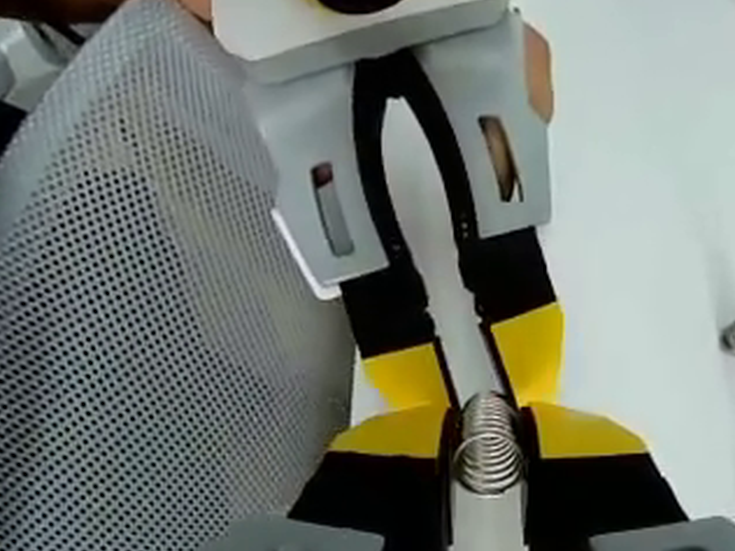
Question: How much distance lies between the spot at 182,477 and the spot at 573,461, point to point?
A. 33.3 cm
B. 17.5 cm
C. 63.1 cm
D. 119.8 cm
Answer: B. 17.5 cm

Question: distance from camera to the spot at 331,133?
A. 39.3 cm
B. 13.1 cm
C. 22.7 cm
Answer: B. 13.1 cm

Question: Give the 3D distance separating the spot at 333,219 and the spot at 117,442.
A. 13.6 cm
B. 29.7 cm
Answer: A. 13.6 cm

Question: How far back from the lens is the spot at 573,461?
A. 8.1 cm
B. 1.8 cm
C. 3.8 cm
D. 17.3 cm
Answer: A. 8.1 cm

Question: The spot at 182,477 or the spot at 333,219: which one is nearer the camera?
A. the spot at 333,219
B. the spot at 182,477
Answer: A. the spot at 333,219

